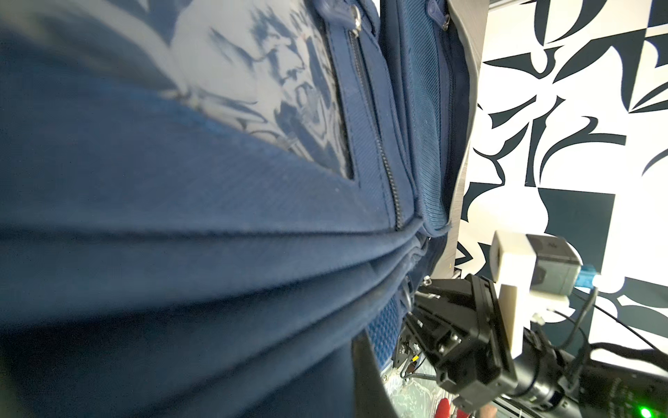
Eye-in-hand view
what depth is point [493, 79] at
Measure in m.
0.677 m, roughly.
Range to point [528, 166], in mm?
Looks like 626 mm.
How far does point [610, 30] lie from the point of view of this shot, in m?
0.527 m, roughly.
